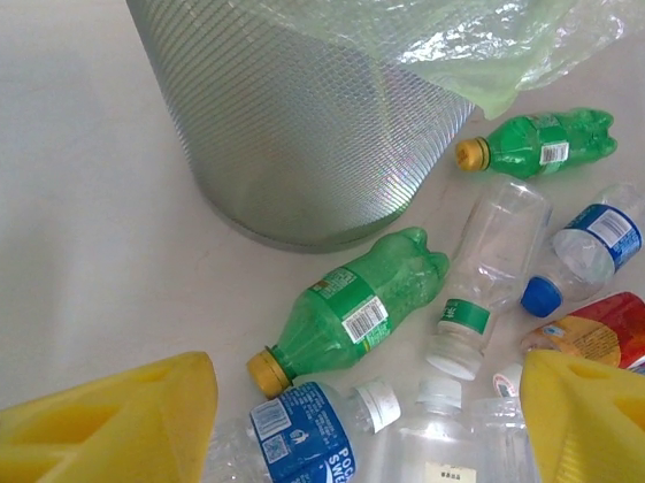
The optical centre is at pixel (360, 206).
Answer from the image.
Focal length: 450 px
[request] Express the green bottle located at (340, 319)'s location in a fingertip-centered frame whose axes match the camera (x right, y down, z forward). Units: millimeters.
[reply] -14, 39, 202
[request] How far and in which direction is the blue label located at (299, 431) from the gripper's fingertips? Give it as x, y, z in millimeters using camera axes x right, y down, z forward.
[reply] -37, 94, 164
